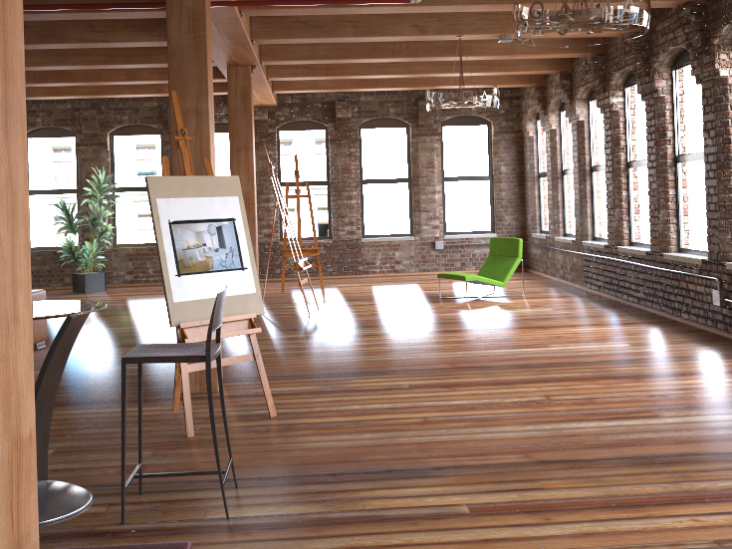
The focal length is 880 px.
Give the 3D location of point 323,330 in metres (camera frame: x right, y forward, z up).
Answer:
(-0.45, 9.50, -0.59)

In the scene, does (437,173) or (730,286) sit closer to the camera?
(730,286)

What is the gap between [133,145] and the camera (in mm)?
15613

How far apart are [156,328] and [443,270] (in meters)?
6.95

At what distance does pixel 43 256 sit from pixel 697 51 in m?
11.6

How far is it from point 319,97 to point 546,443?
11.5 m

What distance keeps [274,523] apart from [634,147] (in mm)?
8200

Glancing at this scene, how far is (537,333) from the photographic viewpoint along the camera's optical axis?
28.8 feet

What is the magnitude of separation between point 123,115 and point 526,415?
11.7 meters

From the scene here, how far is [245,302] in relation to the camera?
5773mm

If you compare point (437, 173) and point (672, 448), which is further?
point (437, 173)

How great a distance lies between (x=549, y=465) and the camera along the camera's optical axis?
4.55 meters

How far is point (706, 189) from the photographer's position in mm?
8389

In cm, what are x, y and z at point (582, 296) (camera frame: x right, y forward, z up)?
(286, 1172, -28)

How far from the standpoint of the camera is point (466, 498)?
13.5ft

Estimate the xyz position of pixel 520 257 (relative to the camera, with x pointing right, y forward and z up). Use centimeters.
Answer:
(207, 1183, 23)

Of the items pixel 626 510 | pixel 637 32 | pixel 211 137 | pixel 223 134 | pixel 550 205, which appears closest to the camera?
pixel 626 510

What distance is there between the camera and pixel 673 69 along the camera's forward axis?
9.35m

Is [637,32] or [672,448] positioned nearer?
[672,448]

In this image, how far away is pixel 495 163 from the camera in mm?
15874

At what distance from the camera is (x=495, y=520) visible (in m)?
3.83

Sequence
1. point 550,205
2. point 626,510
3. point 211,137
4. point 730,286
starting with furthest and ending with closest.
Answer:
point 550,205, point 730,286, point 211,137, point 626,510

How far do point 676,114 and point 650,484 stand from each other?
6.19 m
